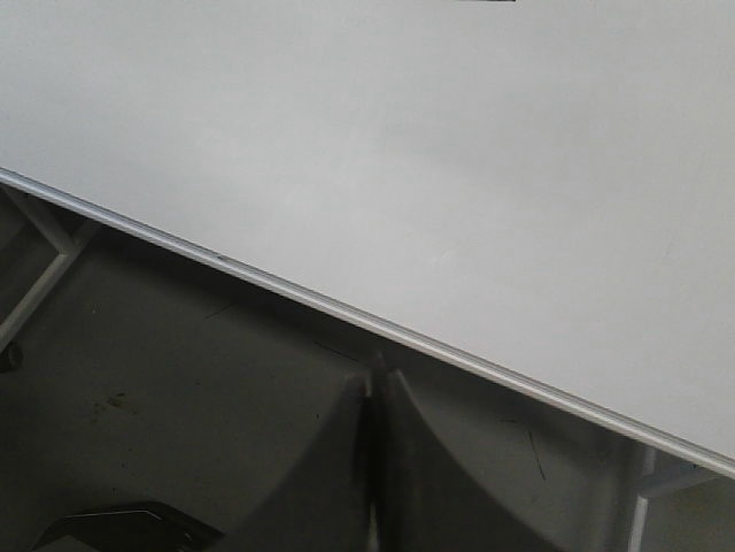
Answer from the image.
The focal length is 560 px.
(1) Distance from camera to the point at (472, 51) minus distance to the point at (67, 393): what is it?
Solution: Just about -25 inches.
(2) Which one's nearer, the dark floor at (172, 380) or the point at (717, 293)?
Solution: The point at (717, 293) is closest.
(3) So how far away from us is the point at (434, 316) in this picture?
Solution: About 19 inches from the camera.
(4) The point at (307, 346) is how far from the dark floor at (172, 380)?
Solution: I get 10 inches.
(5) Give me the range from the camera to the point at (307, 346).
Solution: 42 inches, roughly.
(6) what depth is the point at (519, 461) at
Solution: 39 inches, roughly.
